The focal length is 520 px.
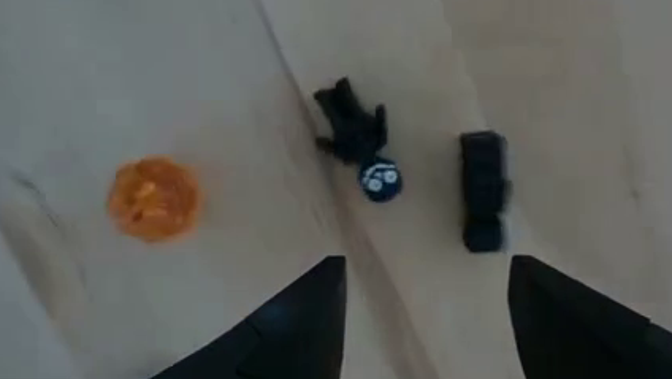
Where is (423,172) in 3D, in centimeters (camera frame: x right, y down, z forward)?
(2.6, -0.5, 14.7)

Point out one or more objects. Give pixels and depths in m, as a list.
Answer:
- orange trinket (154, 195): 0.145 m

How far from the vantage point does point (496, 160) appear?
142mm

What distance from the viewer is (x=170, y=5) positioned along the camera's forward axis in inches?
5.55

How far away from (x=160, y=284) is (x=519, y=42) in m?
0.123

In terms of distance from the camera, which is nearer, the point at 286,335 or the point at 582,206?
the point at 286,335

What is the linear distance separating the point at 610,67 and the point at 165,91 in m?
0.127

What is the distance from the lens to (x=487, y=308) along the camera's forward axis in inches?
6.02

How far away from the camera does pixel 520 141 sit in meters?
0.146

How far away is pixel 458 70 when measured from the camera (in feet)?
0.471

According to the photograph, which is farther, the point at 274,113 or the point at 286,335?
the point at 274,113

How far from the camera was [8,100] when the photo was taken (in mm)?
144

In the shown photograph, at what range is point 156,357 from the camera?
154 millimetres

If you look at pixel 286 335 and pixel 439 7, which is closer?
pixel 286 335

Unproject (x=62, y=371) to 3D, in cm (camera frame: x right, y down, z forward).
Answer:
(-7.8, 5.2, 15.4)

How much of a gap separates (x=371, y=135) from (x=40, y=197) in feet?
0.303

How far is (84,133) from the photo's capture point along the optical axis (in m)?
0.145
